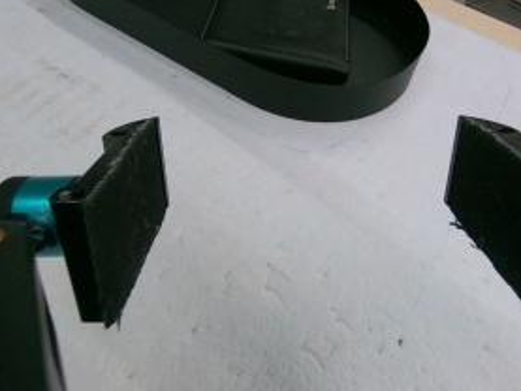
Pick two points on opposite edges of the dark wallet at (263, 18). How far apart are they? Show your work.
Real span ≈ 9.4 cm
Endpoints: (213, 8), (347, 37)
Span in the image = √((347 − 213)² + (37 − 8)²) = 137 px
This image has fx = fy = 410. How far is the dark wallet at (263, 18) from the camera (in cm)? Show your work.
Distance from the camera = focal length × real span ÷ span in the image = 410 × 9.4 ÷ 137 = 28.1 cm
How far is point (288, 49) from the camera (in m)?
0.262
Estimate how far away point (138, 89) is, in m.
0.249
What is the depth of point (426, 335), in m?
0.177
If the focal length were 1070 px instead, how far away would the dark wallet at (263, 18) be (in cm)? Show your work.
Distance from the camera = focal length × real span ÷ span in the image = 1070 × 9.4 ÷ 137 = 73.4 cm
